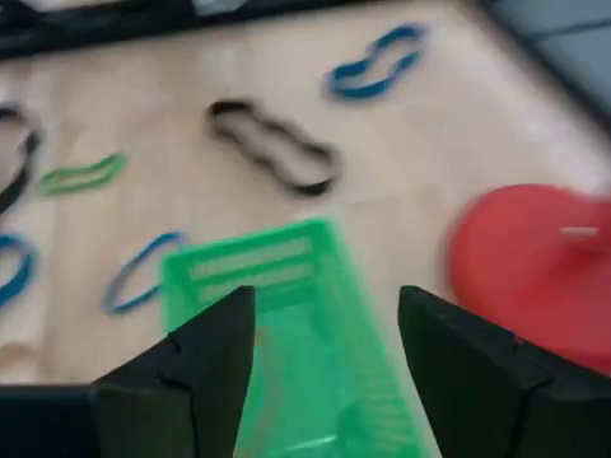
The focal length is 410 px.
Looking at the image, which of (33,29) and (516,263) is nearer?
(516,263)

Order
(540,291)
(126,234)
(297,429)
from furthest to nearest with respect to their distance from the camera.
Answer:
(126,234), (540,291), (297,429)

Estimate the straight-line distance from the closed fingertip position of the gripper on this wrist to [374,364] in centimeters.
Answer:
13.2

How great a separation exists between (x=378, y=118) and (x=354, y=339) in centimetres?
23.7

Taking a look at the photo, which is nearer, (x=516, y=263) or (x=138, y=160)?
(x=516, y=263)

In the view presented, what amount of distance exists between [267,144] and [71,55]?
27.8 centimetres

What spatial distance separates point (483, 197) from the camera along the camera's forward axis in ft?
1.041

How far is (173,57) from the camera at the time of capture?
45.9cm

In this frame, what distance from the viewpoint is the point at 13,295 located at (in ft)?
0.950

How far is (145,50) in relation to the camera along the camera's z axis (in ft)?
1.534

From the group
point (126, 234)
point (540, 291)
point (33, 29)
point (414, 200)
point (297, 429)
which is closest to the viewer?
point (297, 429)

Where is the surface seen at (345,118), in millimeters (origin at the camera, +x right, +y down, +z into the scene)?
(39, -107, 404)

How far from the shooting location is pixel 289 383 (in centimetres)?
26.0

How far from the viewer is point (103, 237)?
0.321 m

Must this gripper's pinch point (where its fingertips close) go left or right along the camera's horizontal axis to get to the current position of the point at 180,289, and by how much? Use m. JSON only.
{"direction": "left", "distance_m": 0.084}

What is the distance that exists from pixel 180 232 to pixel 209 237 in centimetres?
2.5

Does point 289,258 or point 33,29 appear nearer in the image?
point 289,258

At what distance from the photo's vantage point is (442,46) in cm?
47.4

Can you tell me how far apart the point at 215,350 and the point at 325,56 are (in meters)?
0.450

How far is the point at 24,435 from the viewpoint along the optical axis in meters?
0.034

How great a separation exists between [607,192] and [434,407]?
356 millimetres

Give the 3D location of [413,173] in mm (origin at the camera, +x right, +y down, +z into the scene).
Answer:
(94, -48, 364)

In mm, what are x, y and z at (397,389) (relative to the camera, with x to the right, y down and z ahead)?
(46, 80, 206)

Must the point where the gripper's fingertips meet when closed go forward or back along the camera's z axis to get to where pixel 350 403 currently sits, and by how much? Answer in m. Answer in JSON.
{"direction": "forward", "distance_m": 0.143}

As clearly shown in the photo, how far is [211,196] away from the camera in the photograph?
34.6cm

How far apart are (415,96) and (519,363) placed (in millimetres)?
400

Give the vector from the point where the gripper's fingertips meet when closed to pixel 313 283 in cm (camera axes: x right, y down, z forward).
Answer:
(0.1, 2.0, 18.5)
